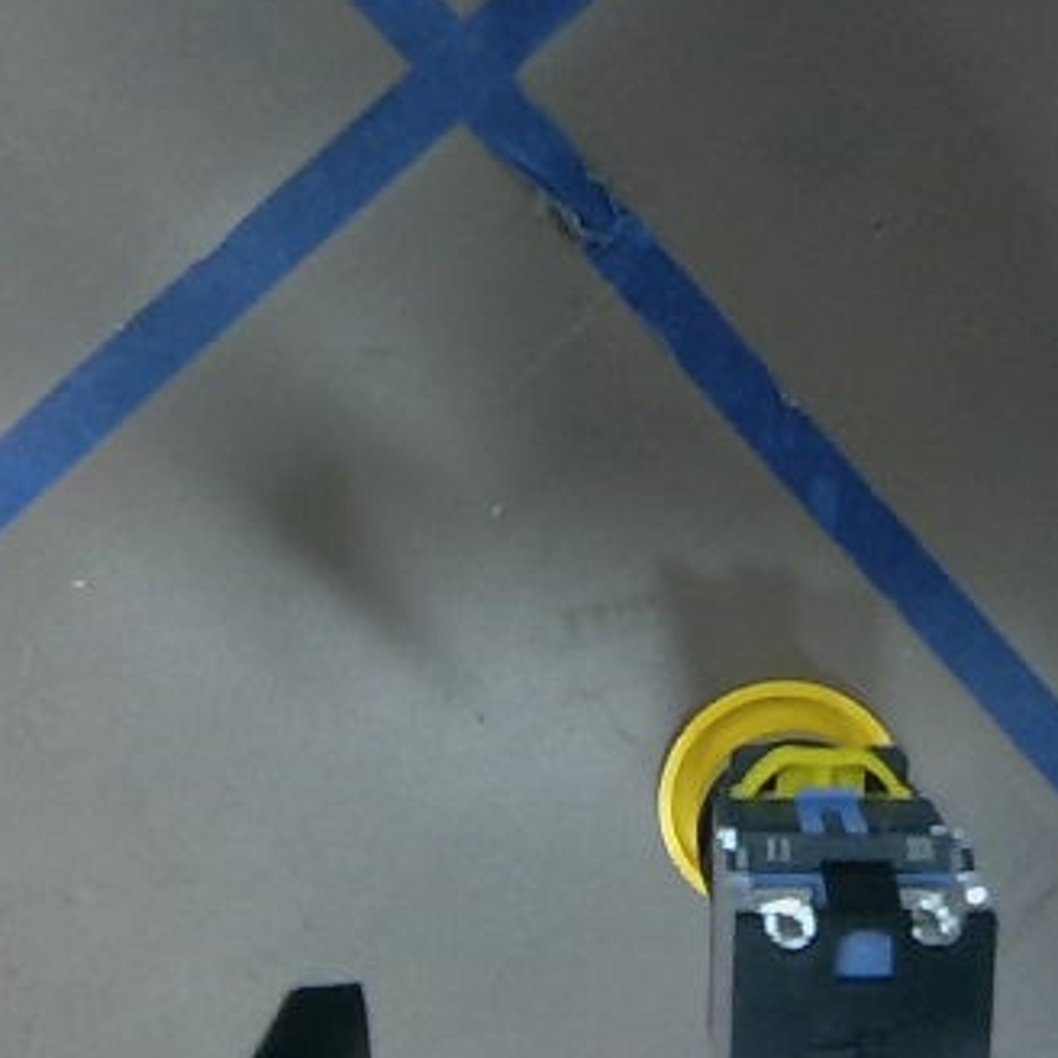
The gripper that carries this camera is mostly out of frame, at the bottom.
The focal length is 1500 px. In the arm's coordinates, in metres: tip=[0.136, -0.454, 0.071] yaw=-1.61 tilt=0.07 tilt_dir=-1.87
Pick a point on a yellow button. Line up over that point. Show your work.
Yellow button: pixel (843, 985)
Spot straight below the gripper: (810, 996)
Gap right in the image ≈ 0.004 m
Gap up in the image ≈ 0.001 m
Image right, in the arm's axes = (cos(yaw), sin(yaw)) = (cos(-1.61), sin(-1.61)) = (-0.039, -0.999)
Image up, in the arm's axes = (-sin(yaw), cos(yaw)) = (0.999, -0.039)
Move = gap right × image right + gap up × image up = 0.004 × (-0.039, -0.999) + 0.001 × (0.999, -0.039) = (0.001, -0.004) m
Target = tip + move = (0.136, -0.454) + (0.001, -0.004) = (0.137, -0.458) m
Distance to move = √(0.001² + (-0.004)²) = 0.004 m
Lined up to begin with (within 0.02 m)? 0.004 < 0.02, so yes
